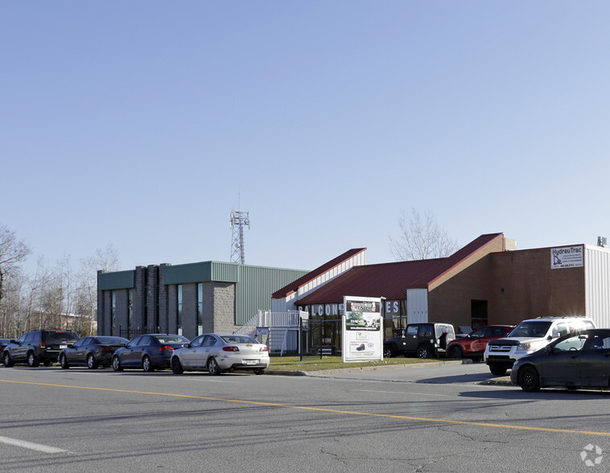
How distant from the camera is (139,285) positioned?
53.5 m

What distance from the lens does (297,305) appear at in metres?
44.3

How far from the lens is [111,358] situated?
30.2 metres

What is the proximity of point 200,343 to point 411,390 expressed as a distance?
970 centimetres

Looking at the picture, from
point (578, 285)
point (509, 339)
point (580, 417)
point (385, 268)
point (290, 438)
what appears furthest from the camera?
point (385, 268)

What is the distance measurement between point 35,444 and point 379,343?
22440mm

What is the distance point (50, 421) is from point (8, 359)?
24895 mm

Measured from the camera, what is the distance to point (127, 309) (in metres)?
54.9

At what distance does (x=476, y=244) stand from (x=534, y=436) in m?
32.7

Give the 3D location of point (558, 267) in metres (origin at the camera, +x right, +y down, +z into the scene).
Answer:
(13.35, 1.63, 38.38)

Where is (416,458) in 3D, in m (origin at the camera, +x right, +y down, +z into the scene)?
(1.24, 2.48, 8.15)

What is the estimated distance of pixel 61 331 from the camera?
33656mm

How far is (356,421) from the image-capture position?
11.2 meters

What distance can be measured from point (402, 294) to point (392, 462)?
31831mm

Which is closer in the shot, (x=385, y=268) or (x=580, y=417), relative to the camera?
(x=580, y=417)

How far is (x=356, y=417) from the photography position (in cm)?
1168

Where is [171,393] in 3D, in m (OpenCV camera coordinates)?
(-3.00, 3.53, 16.36)

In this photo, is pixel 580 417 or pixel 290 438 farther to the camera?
pixel 580 417

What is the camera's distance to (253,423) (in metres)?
11.0

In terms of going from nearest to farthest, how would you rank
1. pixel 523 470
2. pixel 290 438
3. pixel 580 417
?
pixel 523 470 < pixel 290 438 < pixel 580 417

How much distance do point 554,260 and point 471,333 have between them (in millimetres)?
9841

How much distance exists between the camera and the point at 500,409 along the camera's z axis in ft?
41.5

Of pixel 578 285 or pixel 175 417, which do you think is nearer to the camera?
pixel 175 417
